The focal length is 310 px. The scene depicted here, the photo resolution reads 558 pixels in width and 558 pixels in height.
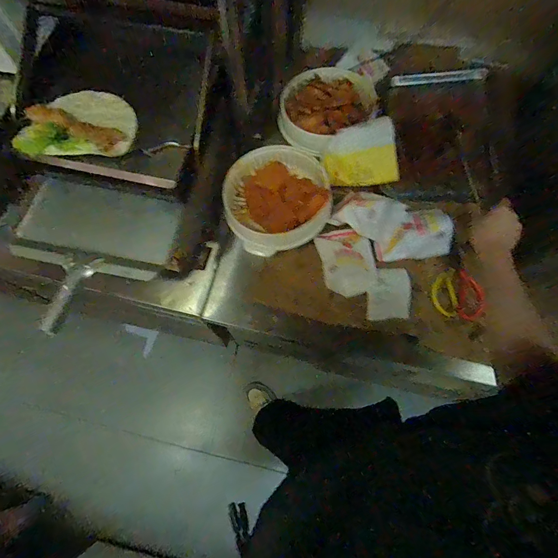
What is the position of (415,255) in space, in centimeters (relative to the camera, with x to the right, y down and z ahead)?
(26.6, -4.7, 61.4)

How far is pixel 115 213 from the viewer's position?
2.165ft

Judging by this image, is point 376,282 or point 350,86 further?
point 350,86

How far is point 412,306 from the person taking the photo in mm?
607

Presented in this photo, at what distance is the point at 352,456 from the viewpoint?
52.4 centimetres

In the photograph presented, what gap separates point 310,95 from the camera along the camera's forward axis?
27.27 inches

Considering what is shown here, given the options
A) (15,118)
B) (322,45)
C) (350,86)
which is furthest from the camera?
(322,45)

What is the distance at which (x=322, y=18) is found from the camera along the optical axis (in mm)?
788

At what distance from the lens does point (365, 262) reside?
59.0 centimetres

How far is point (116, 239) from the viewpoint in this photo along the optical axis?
0.681 m

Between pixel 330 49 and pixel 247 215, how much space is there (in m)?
0.534

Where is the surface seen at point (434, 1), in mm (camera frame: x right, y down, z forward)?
(349, -621, 703)

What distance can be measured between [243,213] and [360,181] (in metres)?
0.249

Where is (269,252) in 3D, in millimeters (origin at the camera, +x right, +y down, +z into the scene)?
(-19, -53, 623)

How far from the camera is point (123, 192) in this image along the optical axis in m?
0.640

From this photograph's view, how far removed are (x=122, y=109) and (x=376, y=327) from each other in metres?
0.641

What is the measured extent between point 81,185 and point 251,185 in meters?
0.342

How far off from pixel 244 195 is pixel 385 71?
52.3 cm

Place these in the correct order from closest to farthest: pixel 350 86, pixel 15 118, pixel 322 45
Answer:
pixel 15 118 → pixel 350 86 → pixel 322 45

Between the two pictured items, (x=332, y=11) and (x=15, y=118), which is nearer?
(x=15, y=118)

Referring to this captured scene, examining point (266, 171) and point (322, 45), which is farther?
point (322, 45)

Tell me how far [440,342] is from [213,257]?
0.482 meters

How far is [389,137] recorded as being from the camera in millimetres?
614
